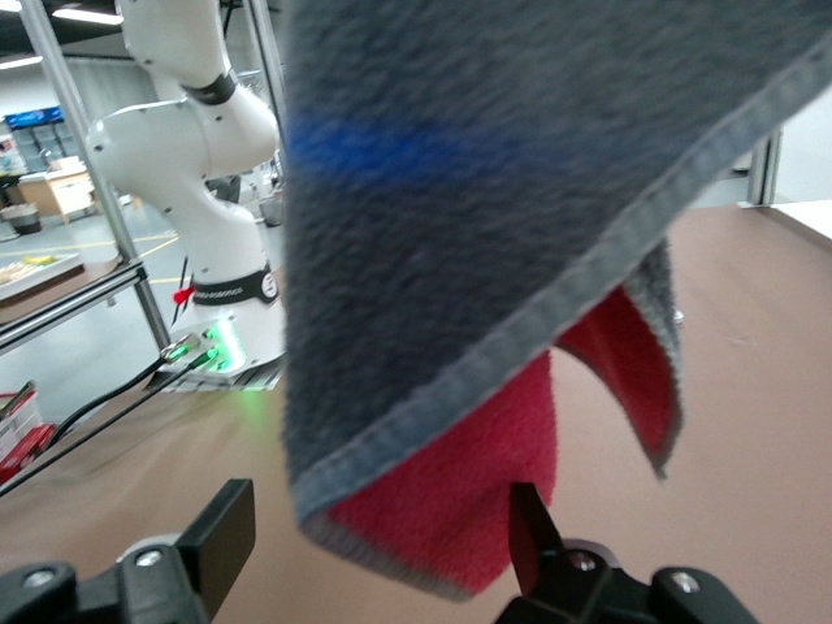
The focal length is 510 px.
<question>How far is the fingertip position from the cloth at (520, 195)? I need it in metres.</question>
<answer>Approximately 0.118 m</answer>
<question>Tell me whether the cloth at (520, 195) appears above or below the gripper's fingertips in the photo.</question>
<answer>Above</answer>
